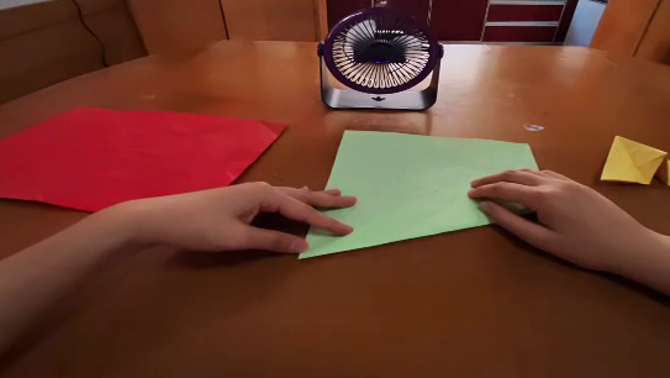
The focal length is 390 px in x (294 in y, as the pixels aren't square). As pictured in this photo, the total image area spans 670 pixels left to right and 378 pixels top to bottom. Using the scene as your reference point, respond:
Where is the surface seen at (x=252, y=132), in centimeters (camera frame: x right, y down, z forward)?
(-9.9, -9.4, 48.2)

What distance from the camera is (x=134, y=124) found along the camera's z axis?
1.676ft

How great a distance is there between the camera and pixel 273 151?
44.6 cm

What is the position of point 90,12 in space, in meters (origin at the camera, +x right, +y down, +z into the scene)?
(-0.926, -0.884, 1.407)

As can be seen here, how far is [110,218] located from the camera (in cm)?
26.7

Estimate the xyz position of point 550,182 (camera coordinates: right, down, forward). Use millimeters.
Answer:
(171, -7, 303)

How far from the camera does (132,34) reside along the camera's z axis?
1723 mm

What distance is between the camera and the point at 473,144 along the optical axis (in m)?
0.435

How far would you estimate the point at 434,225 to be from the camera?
34.2cm

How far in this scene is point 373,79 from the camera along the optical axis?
0.498 m

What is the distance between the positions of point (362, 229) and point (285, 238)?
6.7 cm

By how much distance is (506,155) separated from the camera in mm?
417

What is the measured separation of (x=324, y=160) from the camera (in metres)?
0.428
